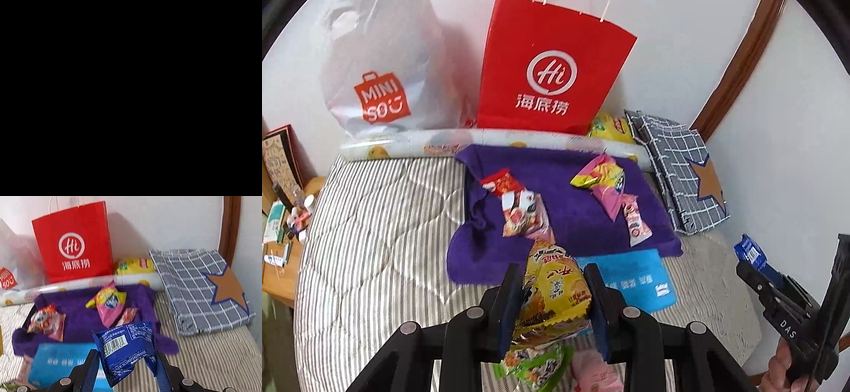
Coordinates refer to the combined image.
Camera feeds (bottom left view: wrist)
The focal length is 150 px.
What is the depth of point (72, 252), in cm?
40.8
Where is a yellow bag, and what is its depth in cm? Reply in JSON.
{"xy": [135, 266], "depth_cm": 49.3}
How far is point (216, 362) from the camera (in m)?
0.267
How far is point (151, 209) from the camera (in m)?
0.419
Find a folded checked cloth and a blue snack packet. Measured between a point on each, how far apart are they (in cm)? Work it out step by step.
Folded checked cloth: at (200, 284), depth ≈ 39.6 cm
Blue snack packet: at (126, 347), depth ≈ 10.8 cm
Gap across the image ≈ 24.8 cm
Depth gap = 39.6 - 10.8 = 28.8 cm
Distance = sqrt(gap across the image^2 + depth gap^2) = sqrt(24.8^2 + 28.8^2) = 38.0 cm
